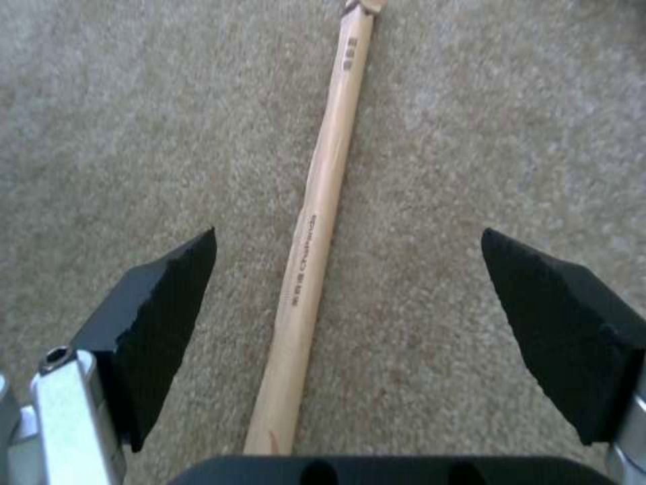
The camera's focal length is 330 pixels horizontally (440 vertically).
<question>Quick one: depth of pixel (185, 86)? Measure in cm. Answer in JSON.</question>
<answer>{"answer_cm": 20.3}</answer>
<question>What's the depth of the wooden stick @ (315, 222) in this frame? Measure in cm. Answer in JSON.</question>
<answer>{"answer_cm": 16.1}</answer>
